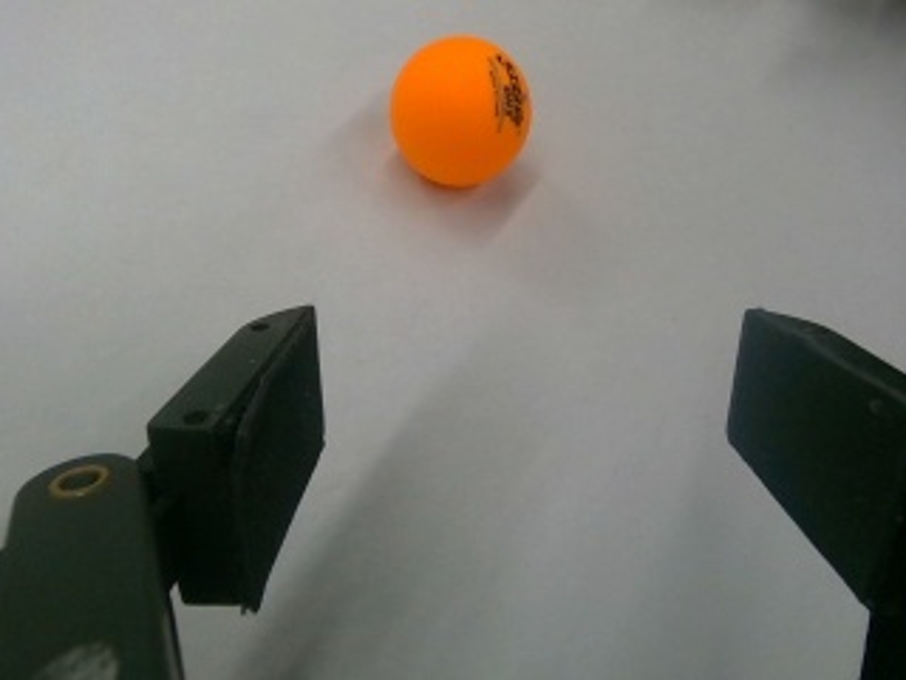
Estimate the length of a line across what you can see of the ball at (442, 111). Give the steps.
Actual size ≈ 3.8 cm
Opposite edges: (389, 111), (530, 111)
Size in pixels = 530 - 389 = 141 px
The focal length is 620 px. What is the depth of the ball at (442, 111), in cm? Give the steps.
Depth = focal length · actual size / size in pixels = 620 · 3.8 / 141 = 16.7 cm
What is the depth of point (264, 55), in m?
0.20
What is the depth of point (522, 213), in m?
0.19
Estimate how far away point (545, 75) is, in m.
0.22
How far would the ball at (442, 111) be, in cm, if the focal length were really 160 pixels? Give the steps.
Depth = focal length · actual size / size in pixels = 160 · 3.8 / 141 = 4.3 cm
